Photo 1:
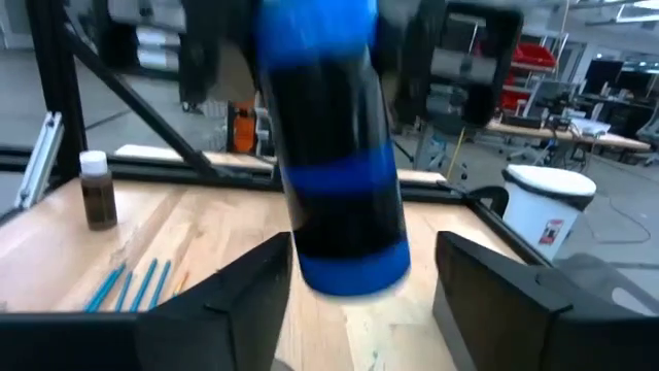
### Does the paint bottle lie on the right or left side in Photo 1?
left

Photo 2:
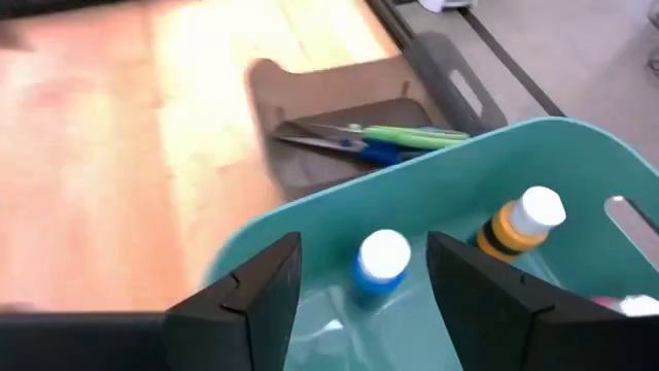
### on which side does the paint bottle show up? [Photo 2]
right

